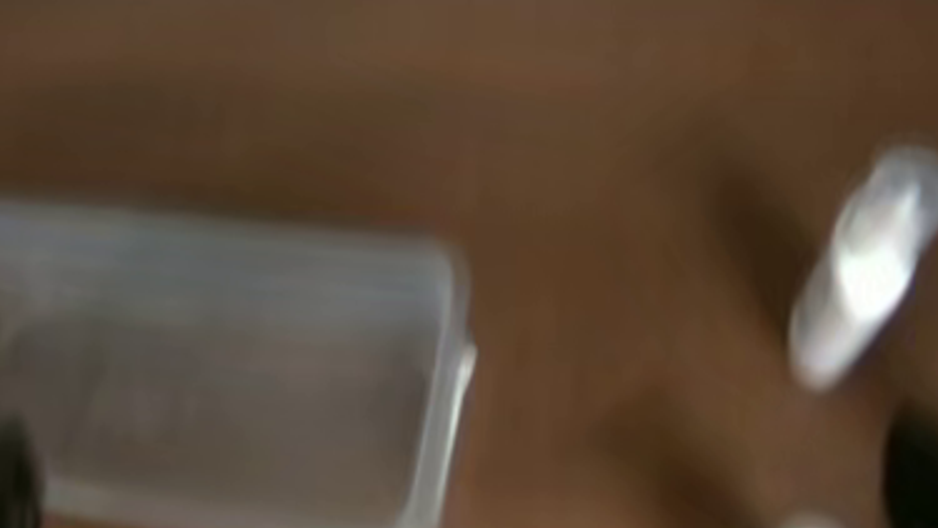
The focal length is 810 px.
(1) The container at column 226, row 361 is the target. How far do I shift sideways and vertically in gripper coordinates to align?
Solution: In the gripper frame, pointing the fingers straight at the container at column 226, row 361 calls for a shift of 118 millimeters to the left and 222 millimeters down.
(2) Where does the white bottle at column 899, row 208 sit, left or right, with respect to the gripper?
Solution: To grasp the white bottle at column 899, row 208, the jaws have to slide right.
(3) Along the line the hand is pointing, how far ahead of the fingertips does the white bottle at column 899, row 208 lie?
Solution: The forward distance from the fingertips along the gripper's axis to the white bottle at column 899, row 208 is 215 millimeters.
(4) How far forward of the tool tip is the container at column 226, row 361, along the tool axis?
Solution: Depth-wise, along the approach, the container at column 226, row 361 lies in front of the fingers by 307 millimeters.
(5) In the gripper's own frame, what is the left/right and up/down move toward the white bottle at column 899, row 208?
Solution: To center the white bottle at column 899, row 208 on the tool axis, the gripper moves 186 millimeters to the right and 75 millimeters down.
